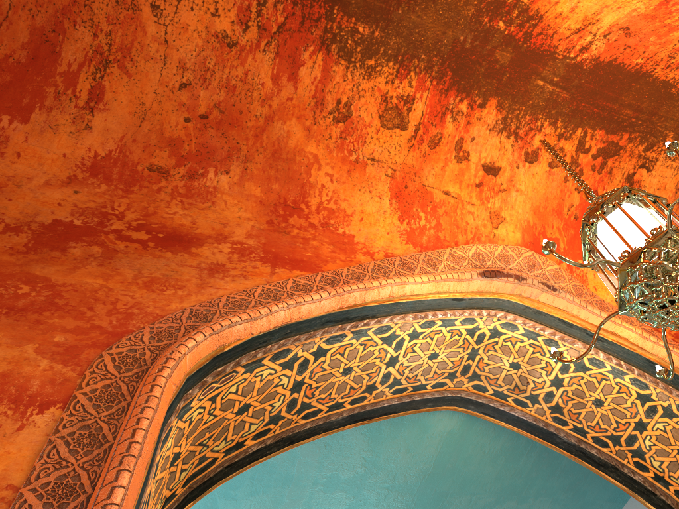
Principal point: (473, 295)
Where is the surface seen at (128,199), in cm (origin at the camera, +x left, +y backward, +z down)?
(191, -309, -52)

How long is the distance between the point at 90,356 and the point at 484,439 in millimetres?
3243

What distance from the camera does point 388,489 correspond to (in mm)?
4923

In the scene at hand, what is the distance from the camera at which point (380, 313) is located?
338 cm

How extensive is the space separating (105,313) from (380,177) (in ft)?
6.36

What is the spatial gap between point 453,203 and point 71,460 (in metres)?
2.78

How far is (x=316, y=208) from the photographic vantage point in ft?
11.8

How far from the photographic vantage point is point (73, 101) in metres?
3.20

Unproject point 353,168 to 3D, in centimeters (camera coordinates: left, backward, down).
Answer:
(84, -380, -85)

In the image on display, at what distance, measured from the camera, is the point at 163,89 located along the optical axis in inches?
134

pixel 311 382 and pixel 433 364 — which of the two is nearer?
pixel 311 382

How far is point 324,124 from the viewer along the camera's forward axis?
375 cm

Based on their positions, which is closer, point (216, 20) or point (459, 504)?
point (216, 20)

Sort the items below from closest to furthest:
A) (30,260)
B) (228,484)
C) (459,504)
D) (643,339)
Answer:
(30,260)
(643,339)
(228,484)
(459,504)

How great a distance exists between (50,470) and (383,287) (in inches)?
71.0

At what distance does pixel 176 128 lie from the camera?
339 cm

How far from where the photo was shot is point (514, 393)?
14.3 ft

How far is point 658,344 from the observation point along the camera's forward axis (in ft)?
12.9

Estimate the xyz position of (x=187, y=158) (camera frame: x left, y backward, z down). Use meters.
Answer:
(1.73, -3.36, -0.81)

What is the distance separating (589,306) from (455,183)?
51.7 inches

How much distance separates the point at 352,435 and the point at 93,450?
2.72 m

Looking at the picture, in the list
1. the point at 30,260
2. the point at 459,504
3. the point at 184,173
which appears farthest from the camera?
the point at 459,504
